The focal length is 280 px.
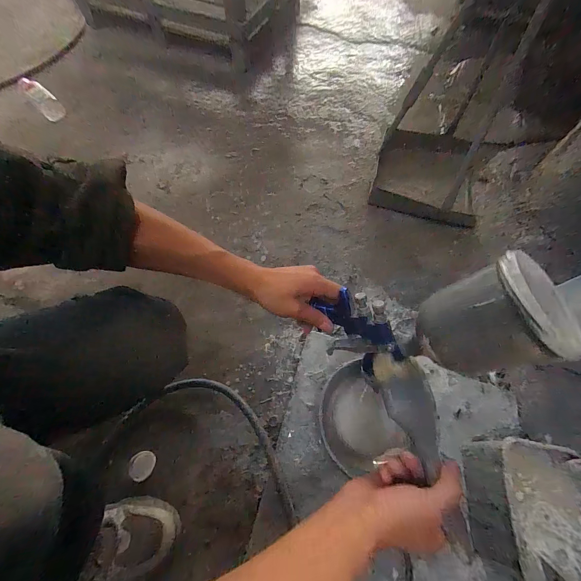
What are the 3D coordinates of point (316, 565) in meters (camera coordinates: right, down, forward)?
(0.022, 0.226, 0.235)

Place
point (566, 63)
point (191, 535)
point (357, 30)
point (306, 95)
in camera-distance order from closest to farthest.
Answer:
point (191, 535) < point (566, 63) < point (306, 95) < point (357, 30)

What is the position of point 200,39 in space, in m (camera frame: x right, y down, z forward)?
(-0.304, -0.849, 0.962)

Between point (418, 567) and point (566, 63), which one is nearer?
point (418, 567)

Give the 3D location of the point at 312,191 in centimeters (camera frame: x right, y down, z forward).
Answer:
(6.2, -27.7, 79.8)

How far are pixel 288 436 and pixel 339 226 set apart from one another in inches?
20.15

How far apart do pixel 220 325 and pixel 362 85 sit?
97.7cm

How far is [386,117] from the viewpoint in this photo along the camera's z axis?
3.093 feet

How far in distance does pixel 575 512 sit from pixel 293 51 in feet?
4.70

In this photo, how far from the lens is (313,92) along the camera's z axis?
1022 millimetres

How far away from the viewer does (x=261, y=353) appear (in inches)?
23.76

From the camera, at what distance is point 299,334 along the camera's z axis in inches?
24.34

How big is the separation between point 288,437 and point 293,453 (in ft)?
0.08

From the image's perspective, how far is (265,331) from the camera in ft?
2.04

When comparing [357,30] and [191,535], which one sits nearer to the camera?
[191,535]

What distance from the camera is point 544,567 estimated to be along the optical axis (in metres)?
0.32

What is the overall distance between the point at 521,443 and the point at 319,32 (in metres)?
1.60

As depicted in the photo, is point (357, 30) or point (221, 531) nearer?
point (221, 531)

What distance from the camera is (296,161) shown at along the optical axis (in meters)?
0.85

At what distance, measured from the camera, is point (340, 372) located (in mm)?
489

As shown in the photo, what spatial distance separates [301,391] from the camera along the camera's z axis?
501 mm

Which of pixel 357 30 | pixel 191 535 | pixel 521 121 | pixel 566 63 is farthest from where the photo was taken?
pixel 357 30

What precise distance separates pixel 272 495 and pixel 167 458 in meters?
0.19
